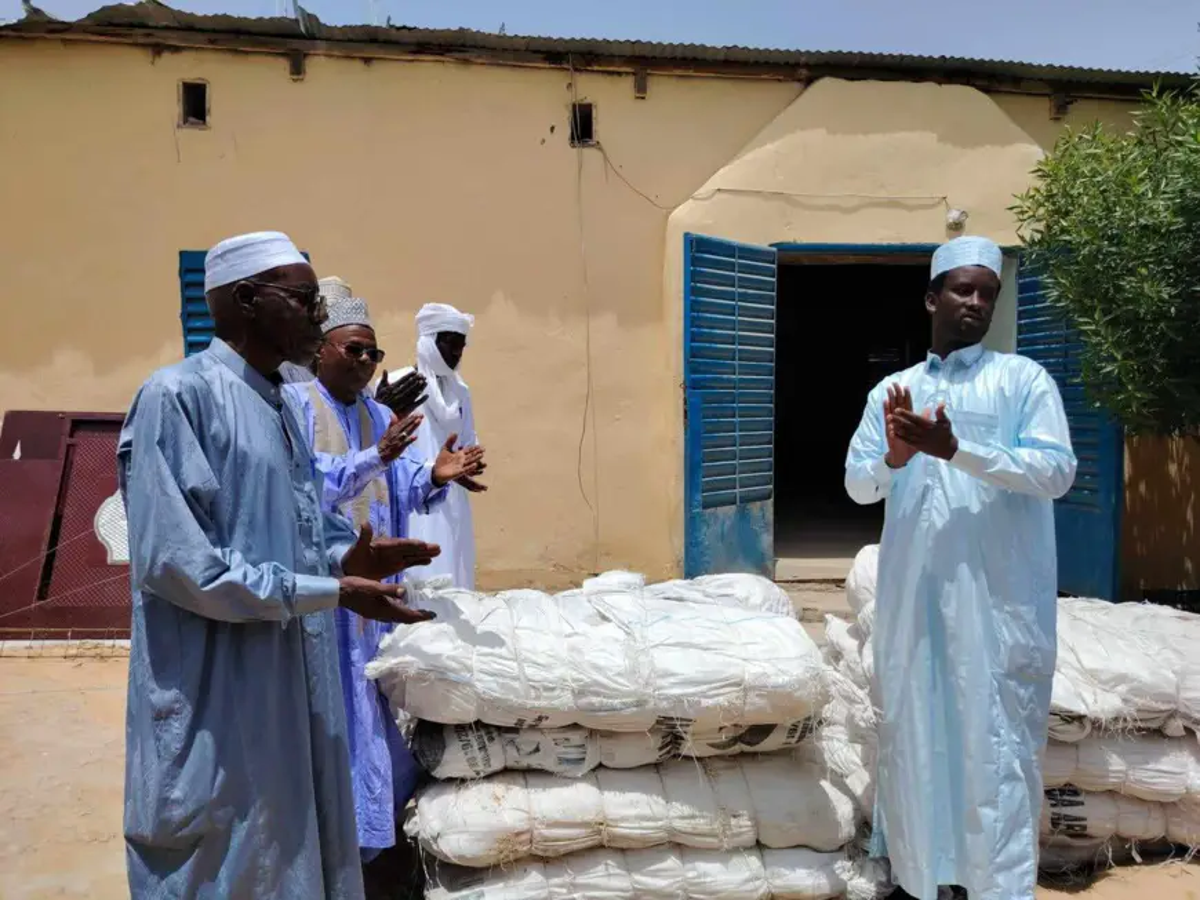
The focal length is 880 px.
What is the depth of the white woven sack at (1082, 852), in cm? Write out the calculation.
Opposite edges: (1039, 854), (1138, 855)
True size ≈ 31.6 cm
Size in the image = √((1138 - 1039)² + (855 - 854)²) = 99 px
Depth = focal length × true size / size in the image = 880 × 31.6 / 99 = 280.9 cm
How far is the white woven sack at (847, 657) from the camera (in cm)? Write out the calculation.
Opposite edges: (827, 614), (868, 691)
True size ≈ 34.5 cm
Size in the image = √((868 - 827)² + (691 - 614)²) = 87 px
Depth = focal length × true size / size in the image = 880 × 34.5 / 87 = 349.0 cm
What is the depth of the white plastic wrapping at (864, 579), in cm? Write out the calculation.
Opposite edges: (864, 546), (857, 613)
True size ≈ 26.4 cm
Size in the image = √((864 - 857)² + (613 - 546)²) = 67 px
Depth = focal length × true size / size in the image = 880 × 26.4 / 67 = 346.7 cm
